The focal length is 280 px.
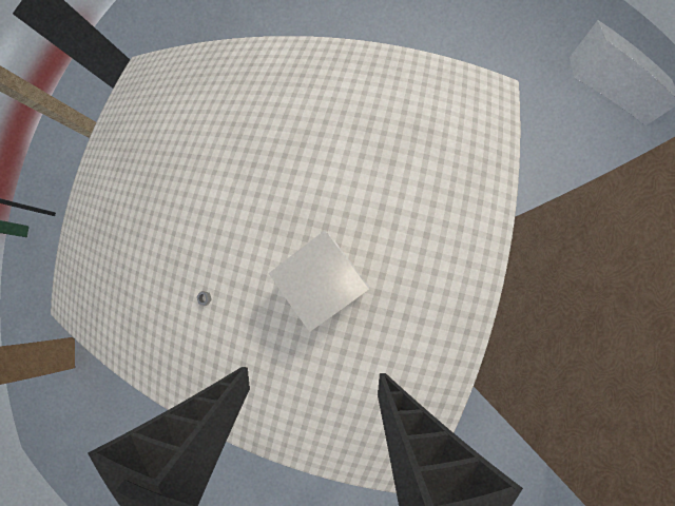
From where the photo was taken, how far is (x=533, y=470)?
99.3 centimetres

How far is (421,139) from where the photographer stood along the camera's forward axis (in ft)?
1.00

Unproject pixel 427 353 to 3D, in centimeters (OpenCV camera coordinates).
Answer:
(9.9, 11.1, 28.4)

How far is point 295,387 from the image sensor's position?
0.975 feet

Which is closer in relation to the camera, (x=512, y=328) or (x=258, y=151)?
(x=258, y=151)

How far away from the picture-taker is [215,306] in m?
0.32

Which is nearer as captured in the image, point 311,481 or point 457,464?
point 457,464

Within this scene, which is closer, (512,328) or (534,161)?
(512,328)

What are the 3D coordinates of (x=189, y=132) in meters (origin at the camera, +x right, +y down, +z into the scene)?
(-0.220, -0.179, 0.348)

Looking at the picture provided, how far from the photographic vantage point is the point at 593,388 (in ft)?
1.03

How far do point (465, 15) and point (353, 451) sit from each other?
231.1cm

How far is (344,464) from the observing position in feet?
0.92

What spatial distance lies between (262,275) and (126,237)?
0.25 meters

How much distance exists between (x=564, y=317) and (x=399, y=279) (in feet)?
1.63

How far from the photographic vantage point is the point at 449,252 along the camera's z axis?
11.47 inches

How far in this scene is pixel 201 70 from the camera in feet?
1.18

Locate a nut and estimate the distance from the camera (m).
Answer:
(207,297), 0.311 m

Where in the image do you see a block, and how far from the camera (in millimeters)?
(319,280), 241 millimeters

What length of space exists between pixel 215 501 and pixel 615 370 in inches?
83.39
